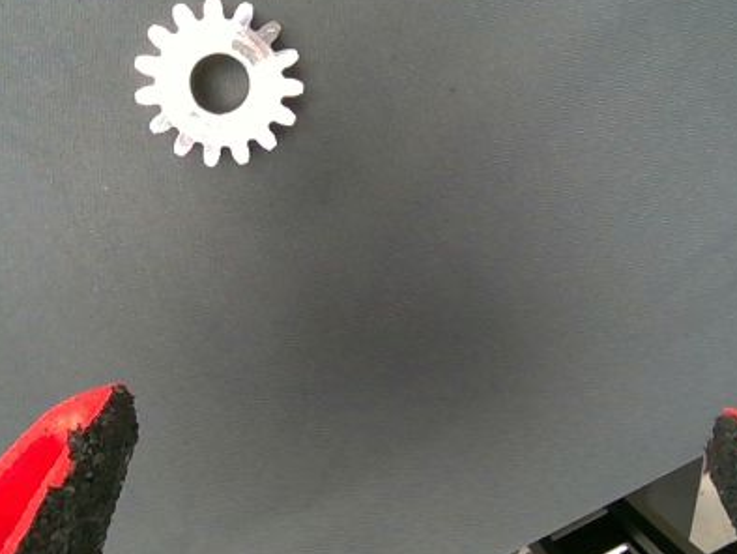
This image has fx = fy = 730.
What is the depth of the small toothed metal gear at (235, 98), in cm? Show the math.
Actual span ≈ 3.9 cm
Edge pixels: (164, 26), (276, 139)
Span in the image = sqrt((276 - 164)^2 + (139 - 26)^2) = 159 px
Depth = focal length * actual span / span in the image = 730 * 3.9 / 159 = 17.9 cm
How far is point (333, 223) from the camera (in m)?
0.22
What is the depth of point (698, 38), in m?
0.22
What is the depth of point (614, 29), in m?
0.21
